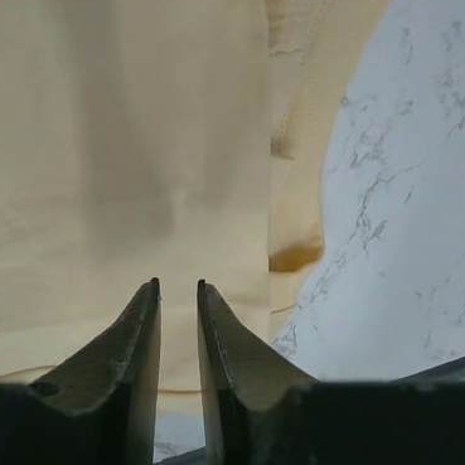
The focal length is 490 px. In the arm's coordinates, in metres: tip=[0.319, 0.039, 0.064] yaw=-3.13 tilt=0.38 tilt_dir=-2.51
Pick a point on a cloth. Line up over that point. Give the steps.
Cloth: at (30, 116)
Where the gripper would land: (153, 241)
Offset right in the image ~ -0.031 m
Offset up in the image ~ 0.049 m
Image right, in the arm's axes = (cos(yaw), sin(yaw)) = (cos(-3.13), sin(-3.13)) = (-1.000, -0.012)
Image up, in the arm's axes = (-sin(yaw), cos(yaw)) = (0.012, -1.000)
Move = offset right * image right + offset up * image up = -0.031 * (-1.000, -0.012) + 0.049 * (0.012, -1.000) = (0.032, -0.049) m
Goal = tip + move = (0.319, 0.039) + (0.032, -0.049) = (0.351, -0.010) m
Length of the move = sqrt(0.032**2 + (-0.049)**2) = 0.059 m
Already lined up (within 0.02 m)? 0.059 >= 0.02, so no
